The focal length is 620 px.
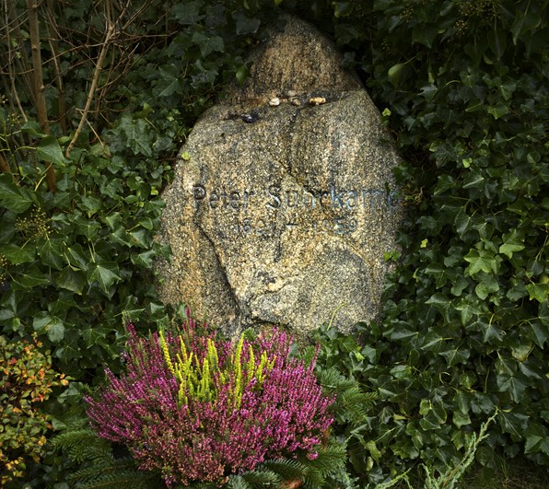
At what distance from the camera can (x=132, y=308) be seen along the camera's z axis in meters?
3.32

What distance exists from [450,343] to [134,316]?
1684 millimetres

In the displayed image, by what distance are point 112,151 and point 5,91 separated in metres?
0.80

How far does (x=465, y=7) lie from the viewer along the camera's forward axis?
9.94 feet

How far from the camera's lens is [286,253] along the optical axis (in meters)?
3.43

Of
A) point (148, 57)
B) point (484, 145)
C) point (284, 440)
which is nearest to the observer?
point (284, 440)

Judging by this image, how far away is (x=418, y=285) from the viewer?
3406mm

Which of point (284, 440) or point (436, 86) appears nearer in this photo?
point (284, 440)

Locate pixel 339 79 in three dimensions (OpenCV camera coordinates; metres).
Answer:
(0.38, -0.97, 3.64)

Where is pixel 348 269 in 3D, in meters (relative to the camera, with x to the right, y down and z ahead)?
(0.41, 0.14, 3.46)

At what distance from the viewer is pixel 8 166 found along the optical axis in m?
3.21

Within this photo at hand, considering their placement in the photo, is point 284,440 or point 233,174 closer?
point 284,440

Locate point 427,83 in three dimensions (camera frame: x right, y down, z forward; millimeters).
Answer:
(819, -861, 3306)

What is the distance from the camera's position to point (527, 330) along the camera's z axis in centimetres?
316

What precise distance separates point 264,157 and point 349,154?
47 centimetres

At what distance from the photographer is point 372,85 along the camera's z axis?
3.57 m

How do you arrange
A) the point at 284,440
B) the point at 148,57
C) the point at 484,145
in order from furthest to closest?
the point at 148,57 > the point at 484,145 > the point at 284,440

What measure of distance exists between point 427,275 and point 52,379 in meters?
2.02

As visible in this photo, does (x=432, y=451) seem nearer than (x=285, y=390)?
No

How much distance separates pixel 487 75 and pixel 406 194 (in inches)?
30.2

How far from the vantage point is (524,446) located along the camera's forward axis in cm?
337

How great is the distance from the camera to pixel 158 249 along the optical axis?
3.37 m

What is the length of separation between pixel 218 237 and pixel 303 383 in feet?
3.41
